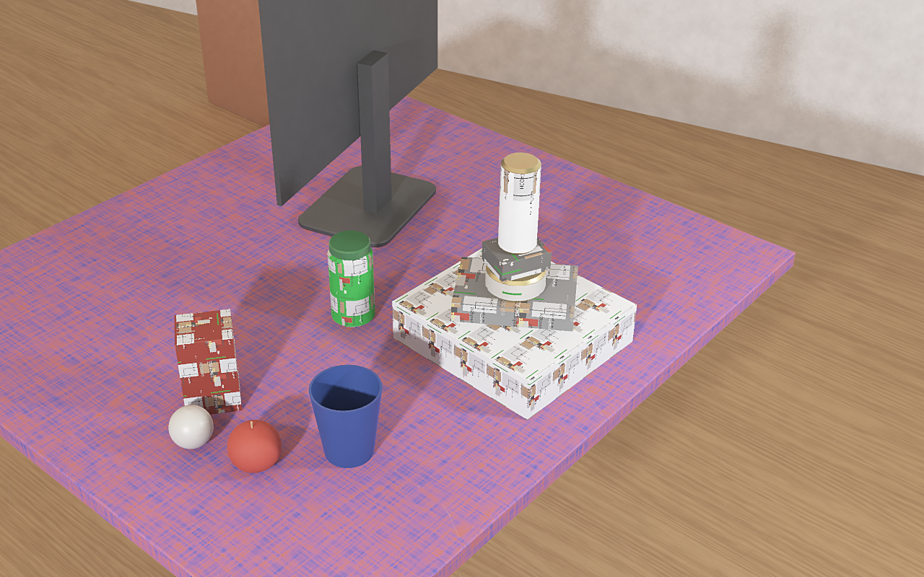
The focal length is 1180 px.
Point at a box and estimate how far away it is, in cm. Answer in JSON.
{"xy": [510, 351], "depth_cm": 159.8}
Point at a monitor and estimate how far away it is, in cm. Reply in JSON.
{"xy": [343, 100], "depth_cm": 183.6}
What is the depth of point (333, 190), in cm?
205.2
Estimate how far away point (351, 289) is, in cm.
170.2
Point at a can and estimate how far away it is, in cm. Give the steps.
Position in the image: (519, 203)
Endpoints: (516, 254), (521, 152)
Apparent size = √((521 − 516)² + (254 − 152)²) = 102 px
Physical size ≈ 14.0 cm
Distance = focal length × physical size / apparent size = 1180 × 14.0 / 102 = 162.0 cm
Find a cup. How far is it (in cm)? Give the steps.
Position in the image: (346, 427)
Endpoints: (345, 365), (345, 467)
Apparent size = 467 − 365 = 102 px
Physical size ≈ 13.0 cm
Distance = focal length × physical size / apparent size = 1180 × 13.0 / 102 = 150.4 cm
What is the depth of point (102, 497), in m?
1.46
